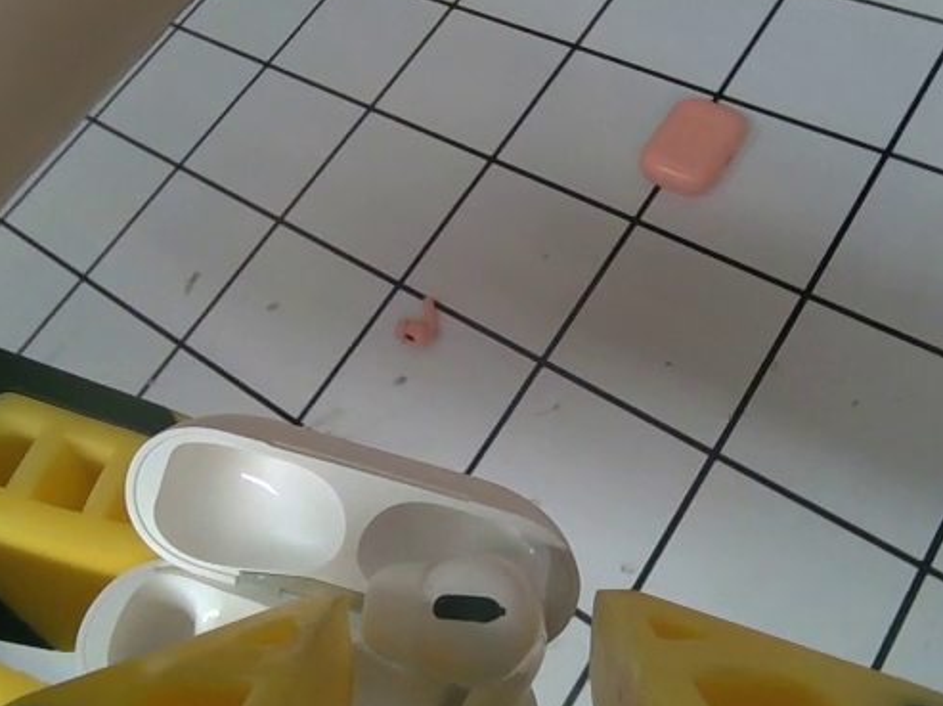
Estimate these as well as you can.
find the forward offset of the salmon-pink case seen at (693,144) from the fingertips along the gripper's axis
36.3 cm

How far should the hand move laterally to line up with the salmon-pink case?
right by 13.1 cm

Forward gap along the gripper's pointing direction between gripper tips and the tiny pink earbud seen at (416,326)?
31.9 cm

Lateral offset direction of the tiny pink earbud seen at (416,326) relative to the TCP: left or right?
left

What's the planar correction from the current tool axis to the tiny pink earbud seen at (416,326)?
left by 2.4 cm, down by 10.3 cm

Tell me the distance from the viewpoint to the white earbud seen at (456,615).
9.3 cm

